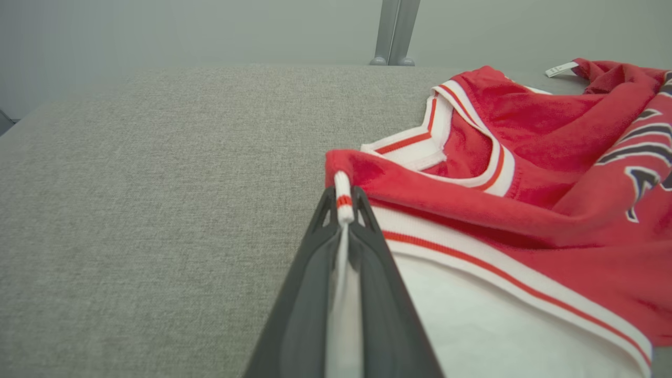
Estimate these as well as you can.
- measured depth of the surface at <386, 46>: 0.548 m
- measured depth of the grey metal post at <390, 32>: 0.525 m
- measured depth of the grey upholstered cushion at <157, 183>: 0.156 m
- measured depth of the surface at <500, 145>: 0.173 m
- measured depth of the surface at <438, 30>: 0.524 m
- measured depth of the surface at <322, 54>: 0.555 m
